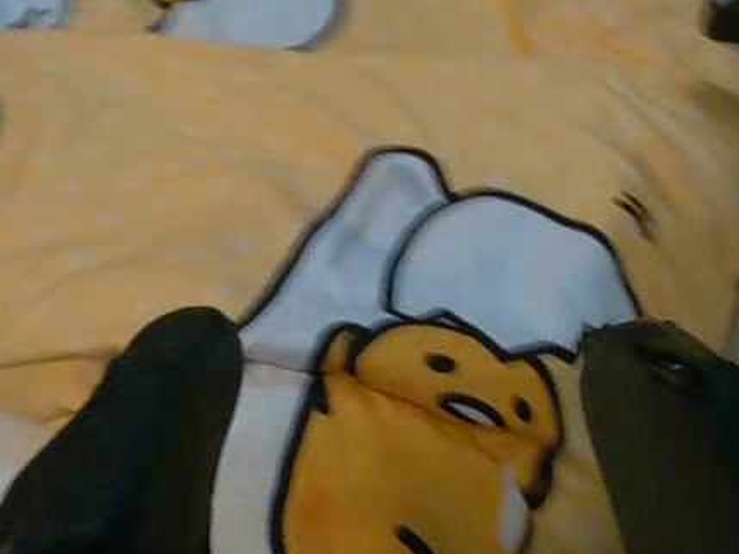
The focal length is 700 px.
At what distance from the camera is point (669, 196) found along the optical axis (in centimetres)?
33.5

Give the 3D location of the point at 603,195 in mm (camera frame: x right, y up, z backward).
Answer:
(108, 37, -325)

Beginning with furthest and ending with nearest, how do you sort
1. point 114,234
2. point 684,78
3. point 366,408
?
1. point 684,78
2. point 114,234
3. point 366,408

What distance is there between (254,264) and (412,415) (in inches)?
3.47

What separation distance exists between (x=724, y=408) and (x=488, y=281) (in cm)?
21.8

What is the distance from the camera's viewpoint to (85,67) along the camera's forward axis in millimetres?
381

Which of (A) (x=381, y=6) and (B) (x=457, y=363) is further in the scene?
(A) (x=381, y=6)

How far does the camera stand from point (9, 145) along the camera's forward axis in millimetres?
343

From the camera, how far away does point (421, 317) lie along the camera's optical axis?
0.275 meters

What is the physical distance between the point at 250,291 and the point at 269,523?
0.285ft

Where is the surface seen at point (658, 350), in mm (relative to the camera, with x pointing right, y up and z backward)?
(36, -9, -86)

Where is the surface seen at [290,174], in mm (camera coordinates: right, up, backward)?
(-37, 47, -327)

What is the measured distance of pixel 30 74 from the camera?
37.6cm

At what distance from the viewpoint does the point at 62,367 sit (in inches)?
10.04

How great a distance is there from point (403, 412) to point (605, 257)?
119 mm

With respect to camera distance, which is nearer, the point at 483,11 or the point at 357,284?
the point at 357,284

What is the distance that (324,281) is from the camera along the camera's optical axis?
281 mm

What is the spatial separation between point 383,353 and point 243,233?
0.283ft

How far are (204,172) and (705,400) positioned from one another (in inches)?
11.06

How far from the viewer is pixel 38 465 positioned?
0.065 meters

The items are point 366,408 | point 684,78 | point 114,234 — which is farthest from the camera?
point 684,78

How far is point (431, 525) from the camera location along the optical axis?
0.256 m
